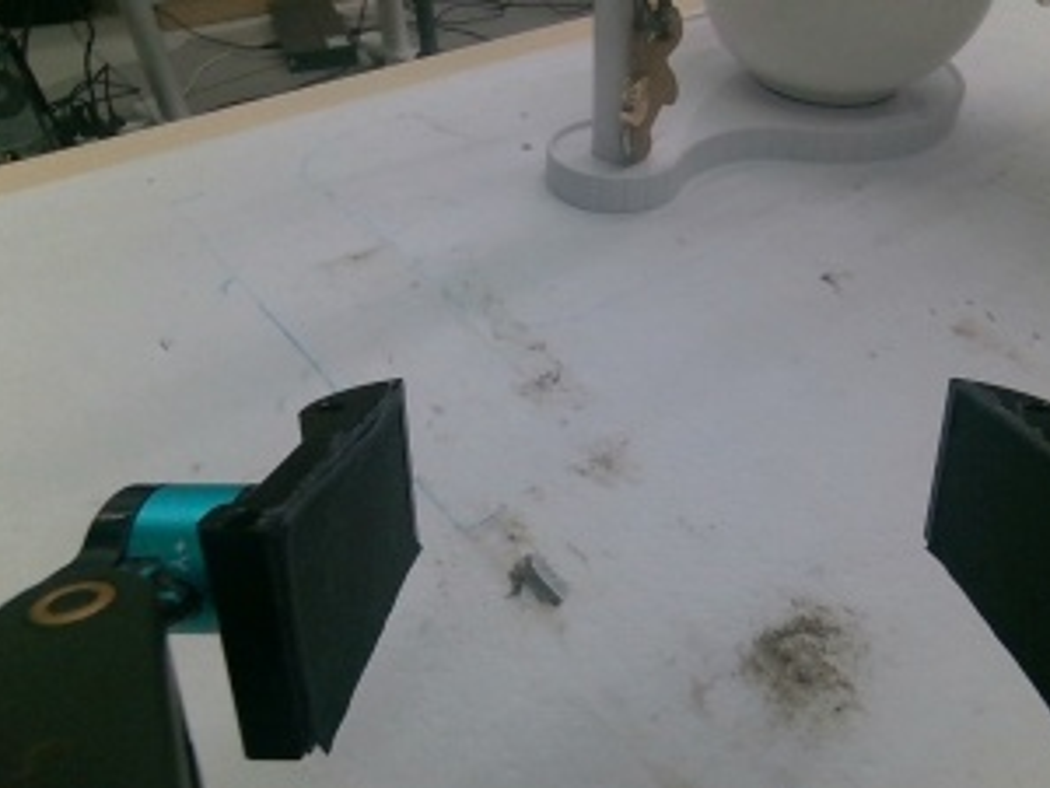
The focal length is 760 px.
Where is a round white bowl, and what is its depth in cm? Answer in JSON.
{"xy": [831, 50], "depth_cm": 32.8}
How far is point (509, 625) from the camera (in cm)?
18.1
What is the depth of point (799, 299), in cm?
27.6
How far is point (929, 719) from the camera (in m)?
0.168
